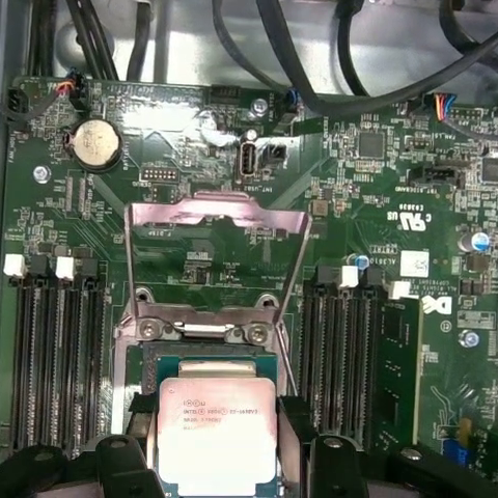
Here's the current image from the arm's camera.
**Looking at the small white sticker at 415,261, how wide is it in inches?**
0.5 inches

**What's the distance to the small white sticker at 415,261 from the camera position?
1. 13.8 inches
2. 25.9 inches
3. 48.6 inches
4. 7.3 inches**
4. 7.3 inches

